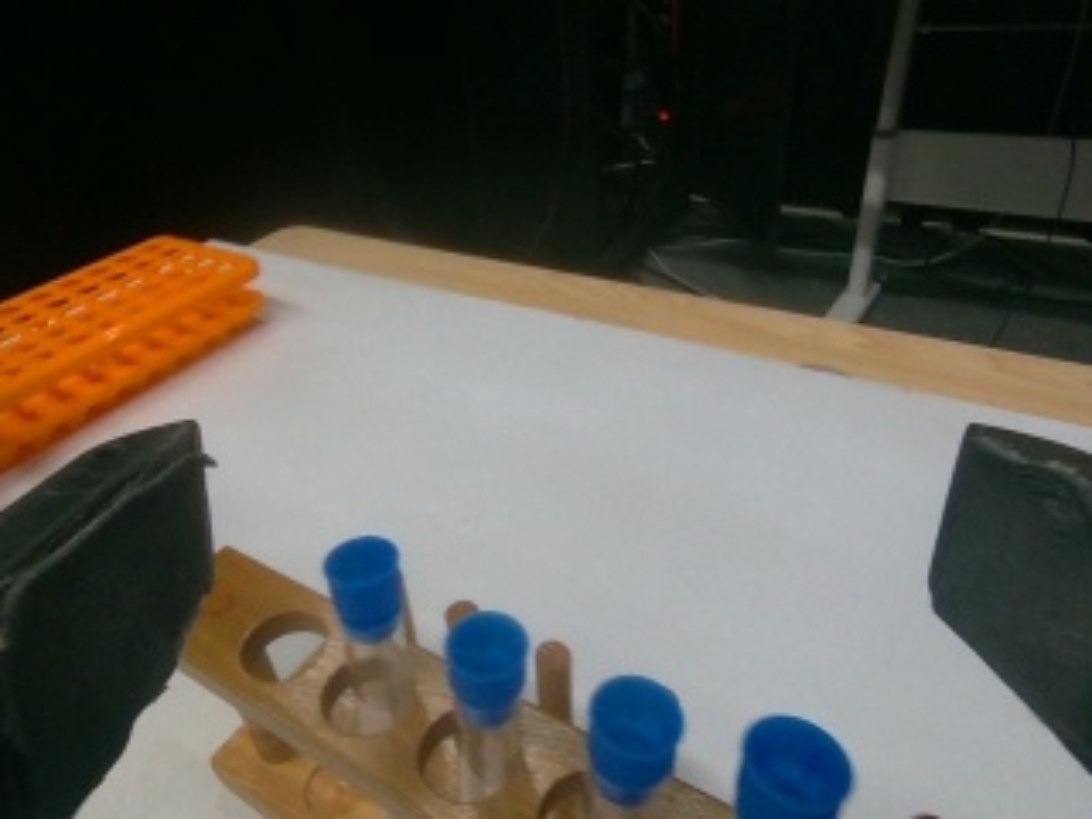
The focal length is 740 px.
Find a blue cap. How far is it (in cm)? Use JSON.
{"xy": [636, 725], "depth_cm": 12.8}
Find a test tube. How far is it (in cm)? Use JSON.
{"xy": [360, 564], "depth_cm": 15.8}
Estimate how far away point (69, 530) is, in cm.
6.4
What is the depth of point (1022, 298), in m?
1.65
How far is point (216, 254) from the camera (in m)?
0.54
